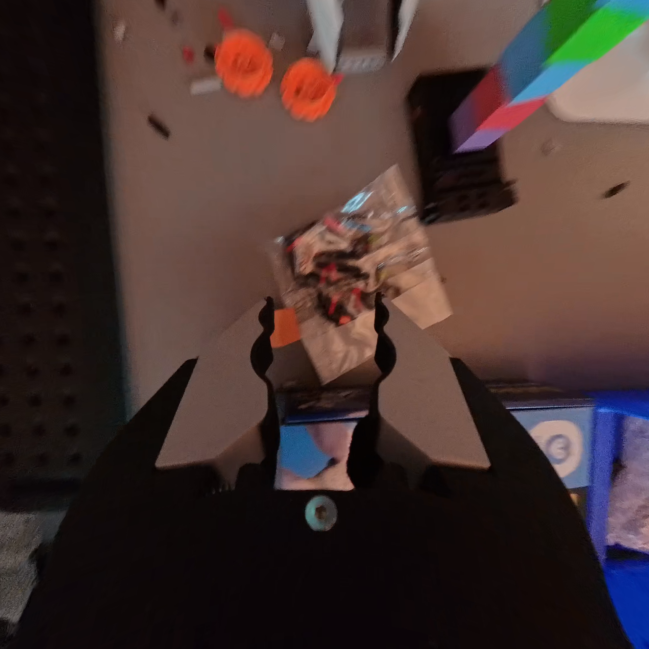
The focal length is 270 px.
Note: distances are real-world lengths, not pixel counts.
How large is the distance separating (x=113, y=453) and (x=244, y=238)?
185mm

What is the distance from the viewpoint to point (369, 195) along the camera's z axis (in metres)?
0.209

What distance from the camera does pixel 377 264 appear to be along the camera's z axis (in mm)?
221

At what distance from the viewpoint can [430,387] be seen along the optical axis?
8.1 cm

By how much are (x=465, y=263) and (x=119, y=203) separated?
0.929ft

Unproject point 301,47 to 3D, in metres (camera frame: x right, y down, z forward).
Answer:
(-0.018, -0.216, 0.213)

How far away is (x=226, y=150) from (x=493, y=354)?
28.2cm

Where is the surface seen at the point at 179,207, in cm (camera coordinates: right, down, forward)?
(-11.3, -9.1, 21.2)

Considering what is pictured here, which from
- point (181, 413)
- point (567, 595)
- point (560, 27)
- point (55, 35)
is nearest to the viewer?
point (567, 595)

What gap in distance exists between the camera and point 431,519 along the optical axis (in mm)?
49

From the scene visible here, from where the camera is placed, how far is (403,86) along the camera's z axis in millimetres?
223

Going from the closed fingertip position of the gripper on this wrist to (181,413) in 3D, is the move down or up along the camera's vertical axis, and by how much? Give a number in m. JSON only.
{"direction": "down", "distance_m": 0.038}

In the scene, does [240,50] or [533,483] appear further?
[240,50]

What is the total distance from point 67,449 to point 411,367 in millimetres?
247

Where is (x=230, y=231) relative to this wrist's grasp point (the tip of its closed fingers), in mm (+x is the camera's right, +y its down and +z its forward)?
(-75, -59, 64)

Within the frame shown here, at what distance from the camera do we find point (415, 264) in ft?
0.739

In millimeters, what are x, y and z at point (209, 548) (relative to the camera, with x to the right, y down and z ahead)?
(-19, 37, 45)

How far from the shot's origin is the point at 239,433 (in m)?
0.067

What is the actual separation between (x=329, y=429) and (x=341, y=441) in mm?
12

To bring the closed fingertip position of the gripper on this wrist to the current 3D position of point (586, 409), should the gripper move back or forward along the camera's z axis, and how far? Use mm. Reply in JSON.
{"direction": "forward", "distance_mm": 41}

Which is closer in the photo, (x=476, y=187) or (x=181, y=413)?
(x=181, y=413)

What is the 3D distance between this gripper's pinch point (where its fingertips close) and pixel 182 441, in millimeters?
103

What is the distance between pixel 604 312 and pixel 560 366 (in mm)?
64

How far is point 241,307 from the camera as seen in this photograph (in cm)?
22.1

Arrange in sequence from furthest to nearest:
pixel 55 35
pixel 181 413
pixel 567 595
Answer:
pixel 55 35 → pixel 181 413 → pixel 567 595

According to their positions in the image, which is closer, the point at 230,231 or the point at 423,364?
the point at 423,364

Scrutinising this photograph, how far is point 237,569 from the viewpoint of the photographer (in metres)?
0.043
